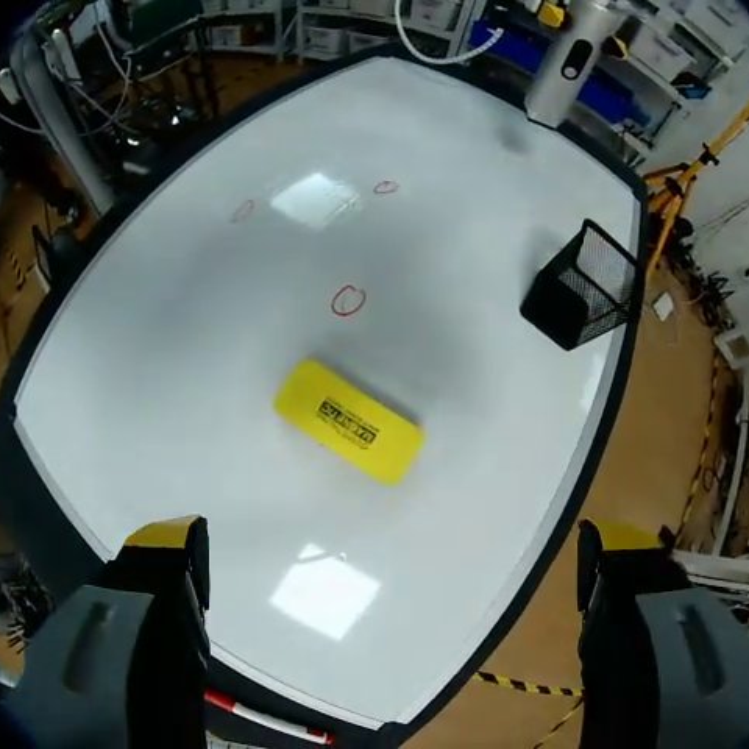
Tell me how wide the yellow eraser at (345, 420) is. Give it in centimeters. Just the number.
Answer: 4.6
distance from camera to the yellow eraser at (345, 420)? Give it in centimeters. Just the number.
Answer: 23.4
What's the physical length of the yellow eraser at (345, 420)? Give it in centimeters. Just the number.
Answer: 11.0
